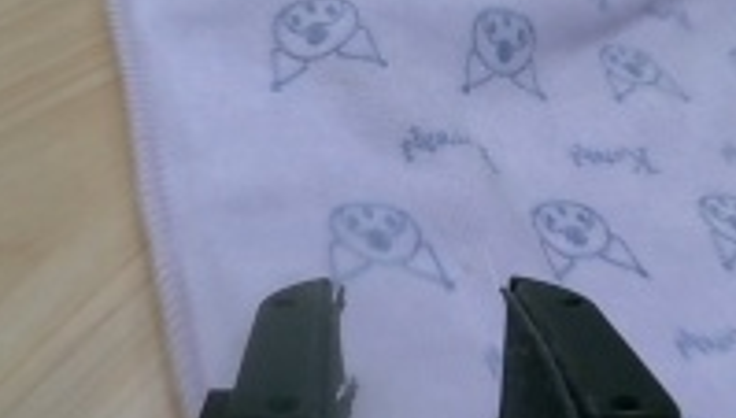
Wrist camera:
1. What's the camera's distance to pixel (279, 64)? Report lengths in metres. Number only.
0.206
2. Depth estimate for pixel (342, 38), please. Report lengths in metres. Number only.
0.220
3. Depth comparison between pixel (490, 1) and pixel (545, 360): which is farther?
pixel (490, 1)
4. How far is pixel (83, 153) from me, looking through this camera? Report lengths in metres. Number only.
0.172
